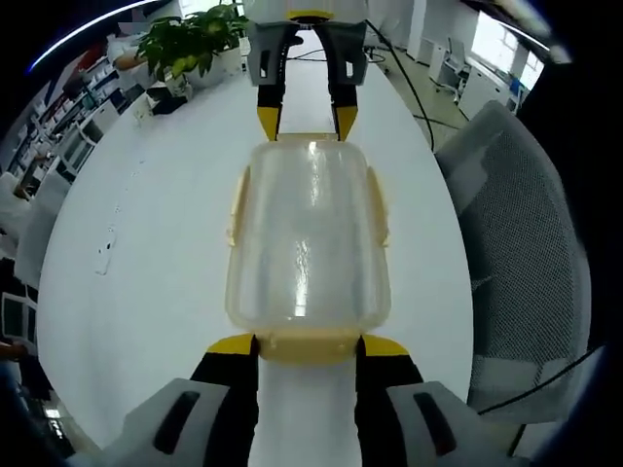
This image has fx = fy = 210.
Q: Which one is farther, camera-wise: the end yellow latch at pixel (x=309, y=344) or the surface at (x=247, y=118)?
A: the surface at (x=247, y=118)
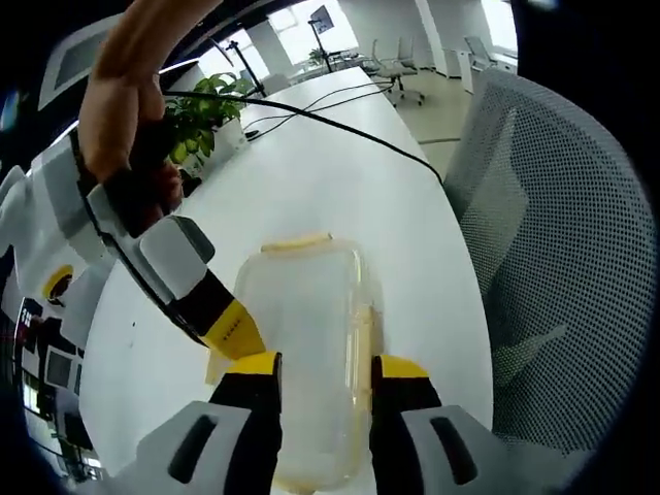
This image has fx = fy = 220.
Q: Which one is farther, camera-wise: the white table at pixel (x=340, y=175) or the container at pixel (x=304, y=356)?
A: the white table
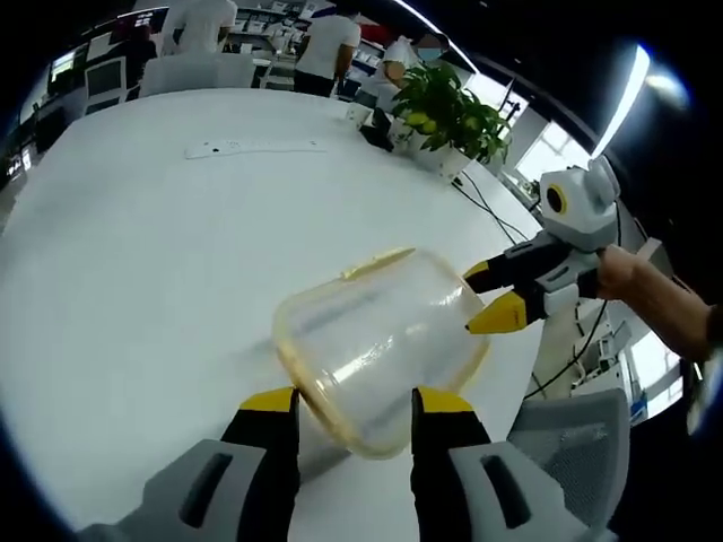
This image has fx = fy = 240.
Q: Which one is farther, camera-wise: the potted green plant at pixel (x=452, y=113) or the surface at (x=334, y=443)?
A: the potted green plant at pixel (x=452, y=113)
